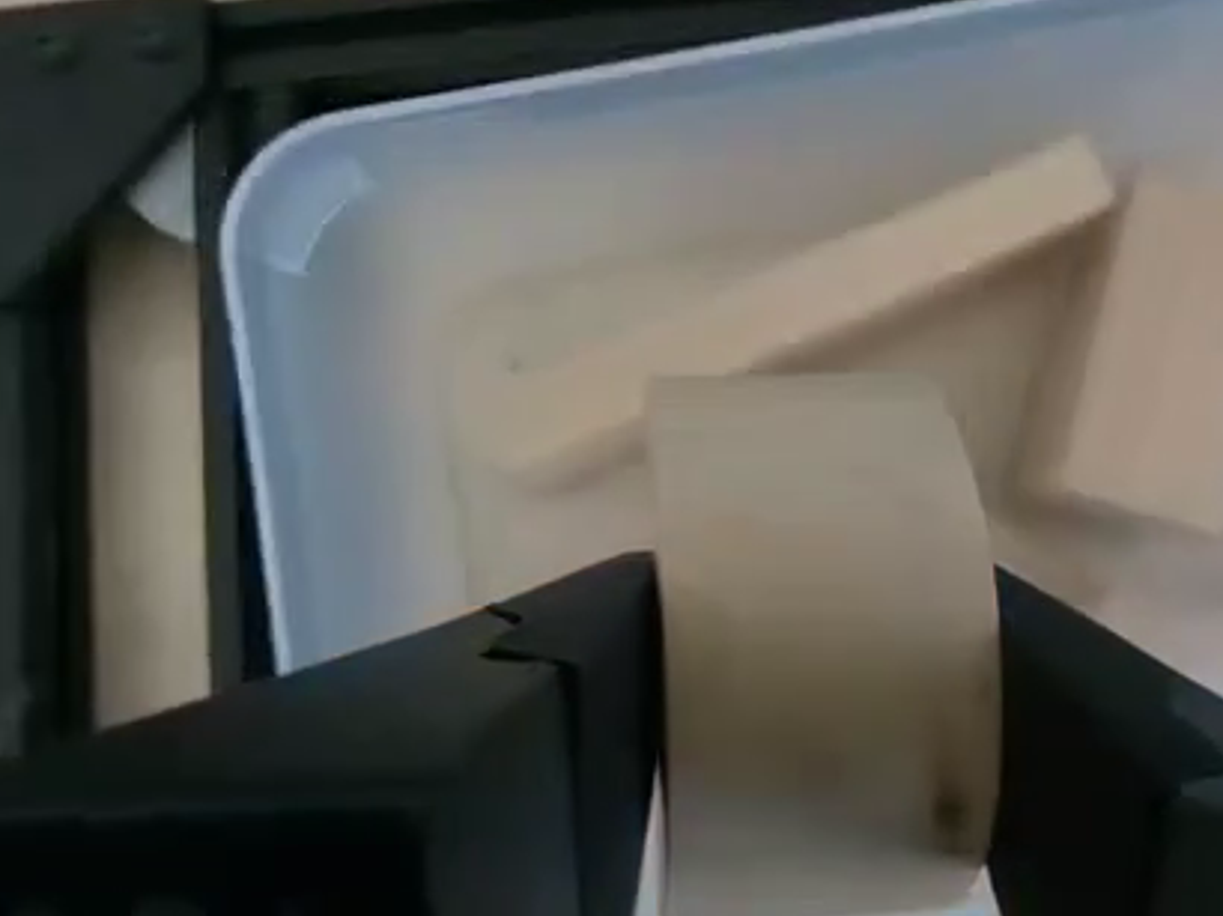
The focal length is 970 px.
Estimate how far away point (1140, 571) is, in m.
0.199
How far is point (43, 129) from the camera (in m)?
0.189
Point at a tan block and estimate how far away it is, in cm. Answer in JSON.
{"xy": [815, 634], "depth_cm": 8.3}
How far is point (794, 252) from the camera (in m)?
0.188
